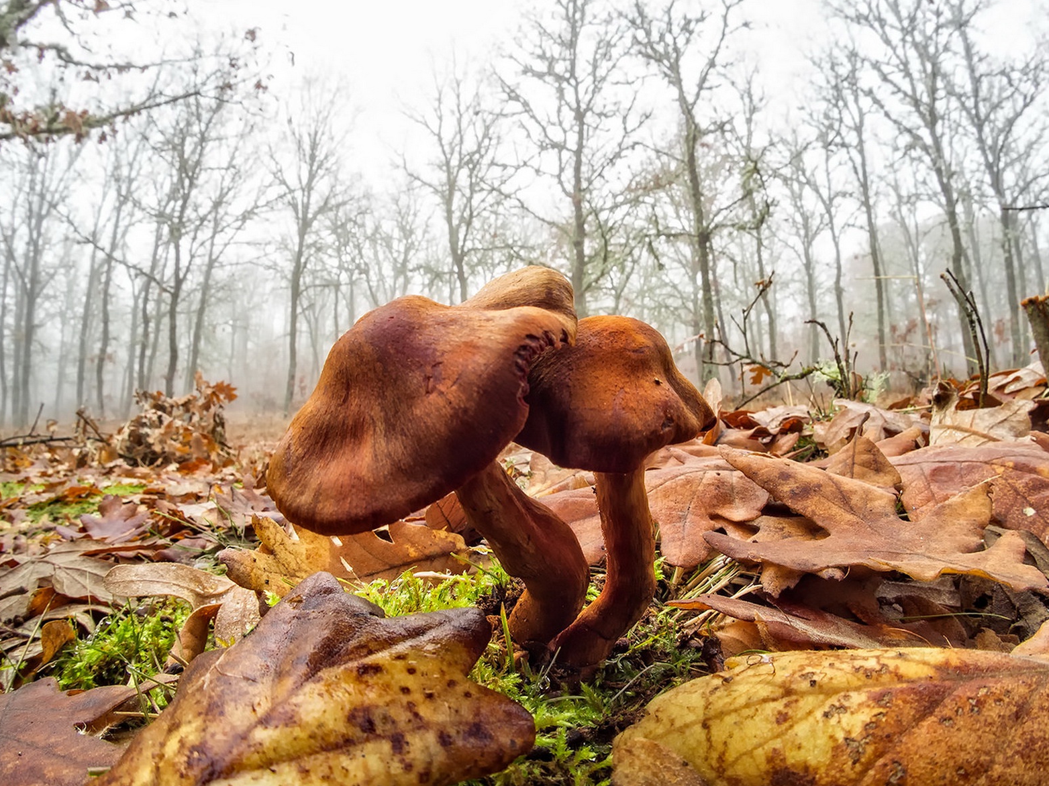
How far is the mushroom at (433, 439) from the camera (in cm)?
10.8
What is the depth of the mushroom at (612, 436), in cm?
12.3
